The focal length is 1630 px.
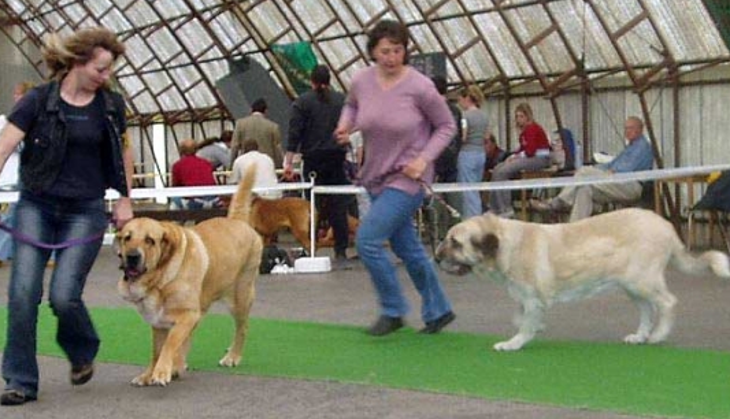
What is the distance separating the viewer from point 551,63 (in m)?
22.1

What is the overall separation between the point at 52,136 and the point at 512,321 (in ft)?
12.4

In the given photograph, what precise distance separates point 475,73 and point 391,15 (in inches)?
79.7

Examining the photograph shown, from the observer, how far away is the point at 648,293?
914cm

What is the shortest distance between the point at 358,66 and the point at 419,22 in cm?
265

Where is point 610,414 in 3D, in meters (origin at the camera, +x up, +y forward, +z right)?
(-0.85, 6.80, 1.02)

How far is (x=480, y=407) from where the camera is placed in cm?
710

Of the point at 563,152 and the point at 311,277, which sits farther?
the point at 563,152

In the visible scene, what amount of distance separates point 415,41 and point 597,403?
18.0 meters

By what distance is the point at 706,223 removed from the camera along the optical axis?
18.0 m

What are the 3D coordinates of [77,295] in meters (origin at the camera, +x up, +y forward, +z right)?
(-0.40, 7.59, -1.34)

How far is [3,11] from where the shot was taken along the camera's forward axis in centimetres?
3952

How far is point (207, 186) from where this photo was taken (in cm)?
1873

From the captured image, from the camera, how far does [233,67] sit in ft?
95.4

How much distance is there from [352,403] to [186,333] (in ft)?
3.53

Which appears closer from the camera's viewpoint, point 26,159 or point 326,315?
point 26,159

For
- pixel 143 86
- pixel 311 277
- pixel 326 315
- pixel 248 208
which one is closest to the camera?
pixel 248 208

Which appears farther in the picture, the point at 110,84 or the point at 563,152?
the point at 563,152

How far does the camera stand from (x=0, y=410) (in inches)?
294

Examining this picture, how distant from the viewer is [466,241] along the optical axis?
9104 mm

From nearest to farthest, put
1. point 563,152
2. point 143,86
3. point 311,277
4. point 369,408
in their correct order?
point 369,408 < point 311,277 < point 563,152 < point 143,86

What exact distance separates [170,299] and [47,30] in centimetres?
3138

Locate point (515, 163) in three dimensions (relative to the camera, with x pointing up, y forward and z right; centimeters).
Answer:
(56, 1999, 185)
